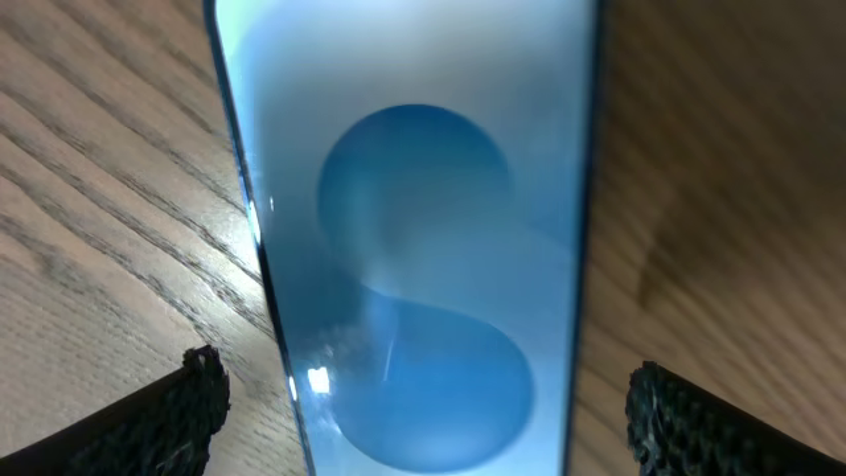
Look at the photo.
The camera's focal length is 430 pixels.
### Does the hand have to go higher or lower in its camera image to point at the phone at (x=410, y=103)?
The answer is up.

### Give the along-axis distance from the fingertip plane to the phone at (x=410, y=103).
2.2 cm from the fingertips.

